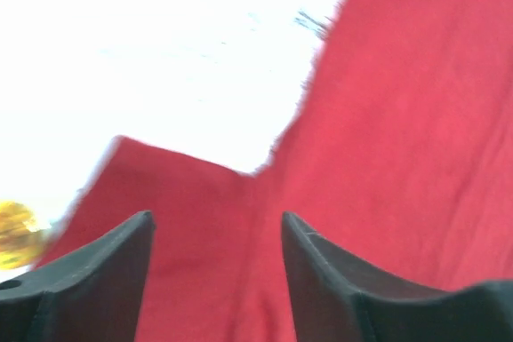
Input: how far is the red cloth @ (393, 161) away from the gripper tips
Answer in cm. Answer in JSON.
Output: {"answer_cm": 20.8}
